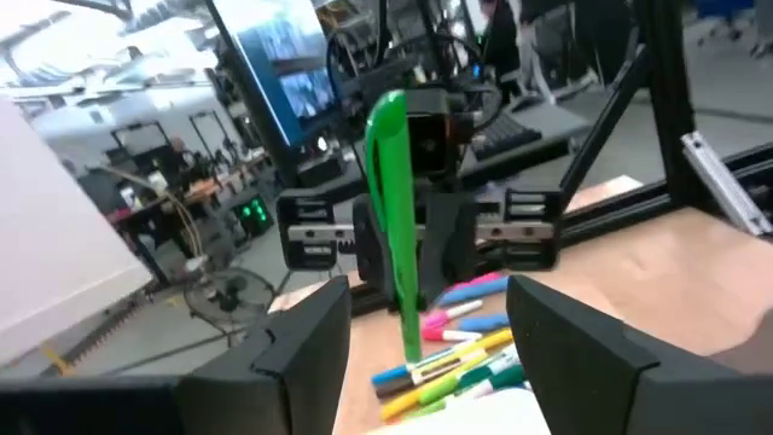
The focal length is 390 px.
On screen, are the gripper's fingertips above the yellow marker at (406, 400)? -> yes
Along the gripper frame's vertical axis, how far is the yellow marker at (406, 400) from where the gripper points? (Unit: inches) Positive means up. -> -10.9
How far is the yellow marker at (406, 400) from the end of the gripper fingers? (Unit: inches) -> 14.4
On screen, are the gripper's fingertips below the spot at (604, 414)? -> no
